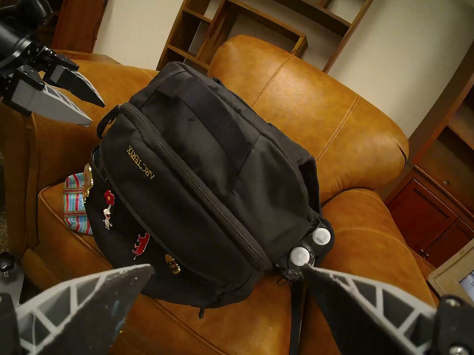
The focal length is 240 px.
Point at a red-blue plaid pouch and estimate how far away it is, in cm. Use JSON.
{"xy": [76, 219], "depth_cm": 37.5}
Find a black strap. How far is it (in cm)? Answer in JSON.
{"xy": [298, 301], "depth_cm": 48.1}
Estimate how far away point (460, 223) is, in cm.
124.7
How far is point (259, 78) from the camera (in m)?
0.816
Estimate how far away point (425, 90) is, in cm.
139.8
